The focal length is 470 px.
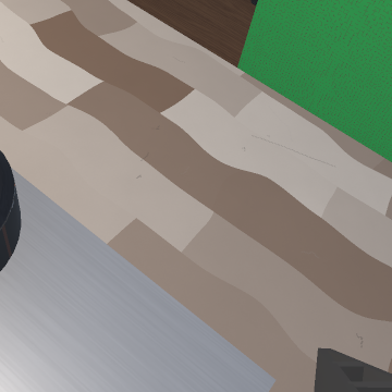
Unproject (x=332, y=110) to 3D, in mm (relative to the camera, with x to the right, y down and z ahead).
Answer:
(406, -254, 1388)

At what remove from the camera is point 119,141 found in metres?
0.274

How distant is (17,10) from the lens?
0.330 m

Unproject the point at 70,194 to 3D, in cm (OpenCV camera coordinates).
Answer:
(-6.5, -0.1, 24.5)

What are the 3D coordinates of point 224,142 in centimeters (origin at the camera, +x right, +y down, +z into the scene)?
(1.7, -3.2, 28.8)

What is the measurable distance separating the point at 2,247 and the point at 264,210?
5.33 inches

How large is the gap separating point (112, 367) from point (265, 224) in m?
0.109

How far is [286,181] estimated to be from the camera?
0.279 meters

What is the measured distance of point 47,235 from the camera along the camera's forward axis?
0.747ft

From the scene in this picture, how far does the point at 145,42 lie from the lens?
33.6 centimetres

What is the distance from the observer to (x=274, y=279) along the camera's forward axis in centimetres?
23.6

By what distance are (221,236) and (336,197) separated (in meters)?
0.080

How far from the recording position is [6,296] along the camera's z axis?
0.677ft

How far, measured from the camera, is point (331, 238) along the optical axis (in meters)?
0.259

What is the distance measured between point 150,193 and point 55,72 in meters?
0.110

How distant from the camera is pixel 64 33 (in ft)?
1.065
